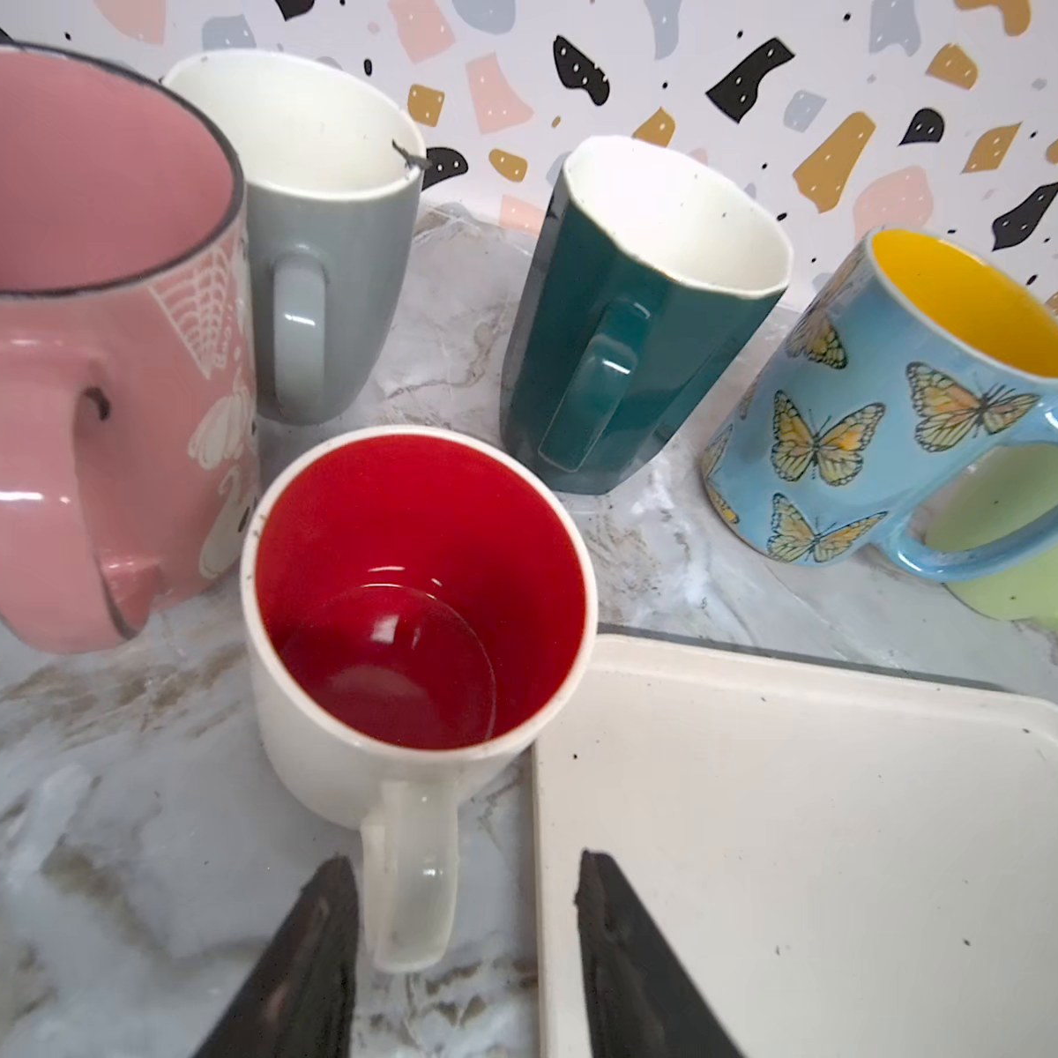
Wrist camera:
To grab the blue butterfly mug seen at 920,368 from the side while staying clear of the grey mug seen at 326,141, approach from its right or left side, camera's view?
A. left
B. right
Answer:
B
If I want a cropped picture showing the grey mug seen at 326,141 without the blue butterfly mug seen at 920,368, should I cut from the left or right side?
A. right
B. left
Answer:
A
